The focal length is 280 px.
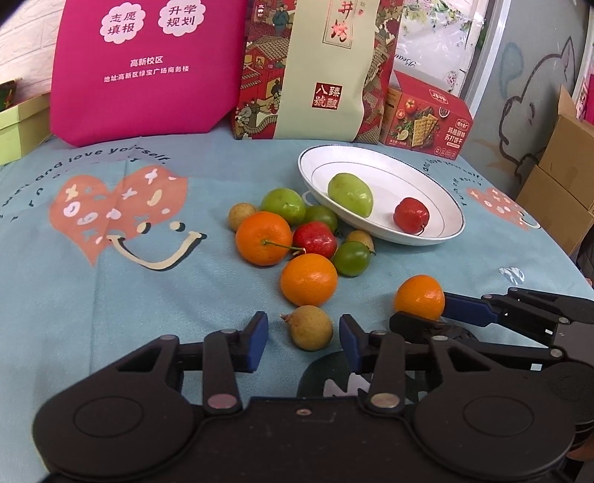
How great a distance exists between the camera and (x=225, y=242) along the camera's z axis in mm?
209

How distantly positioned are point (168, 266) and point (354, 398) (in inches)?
6.23

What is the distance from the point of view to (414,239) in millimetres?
226

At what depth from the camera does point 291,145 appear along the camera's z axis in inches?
15.31

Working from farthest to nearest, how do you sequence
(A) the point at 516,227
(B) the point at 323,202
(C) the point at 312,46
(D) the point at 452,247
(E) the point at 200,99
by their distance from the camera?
(A) the point at 516,227 → (E) the point at 200,99 → (C) the point at 312,46 → (D) the point at 452,247 → (B) the point at 323,202

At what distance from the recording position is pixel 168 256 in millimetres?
183

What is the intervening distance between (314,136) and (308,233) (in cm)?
27.3

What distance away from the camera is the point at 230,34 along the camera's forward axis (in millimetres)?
290

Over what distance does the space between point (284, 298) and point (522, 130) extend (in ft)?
3.921

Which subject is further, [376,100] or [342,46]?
[376,100]

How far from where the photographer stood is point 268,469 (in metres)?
0.040

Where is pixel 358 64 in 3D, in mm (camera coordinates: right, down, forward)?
(81, -284, 336)

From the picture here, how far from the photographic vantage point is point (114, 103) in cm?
27.4

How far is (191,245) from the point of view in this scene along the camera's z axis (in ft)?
0.647

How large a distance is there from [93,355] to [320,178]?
0.283 metres

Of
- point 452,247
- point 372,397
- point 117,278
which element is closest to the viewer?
point 372,397

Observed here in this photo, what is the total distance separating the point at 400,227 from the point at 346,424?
0.244m

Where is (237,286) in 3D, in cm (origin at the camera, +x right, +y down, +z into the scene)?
(-4.4, 2.1, 17.9)

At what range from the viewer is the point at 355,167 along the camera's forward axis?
0.360 m

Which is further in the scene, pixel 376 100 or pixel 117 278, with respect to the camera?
pixel 376 100

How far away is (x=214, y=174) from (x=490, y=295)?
282 mm

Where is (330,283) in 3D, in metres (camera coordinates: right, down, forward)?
(0.017, 0.018, 0.173)

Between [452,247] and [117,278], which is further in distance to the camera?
[452,247]
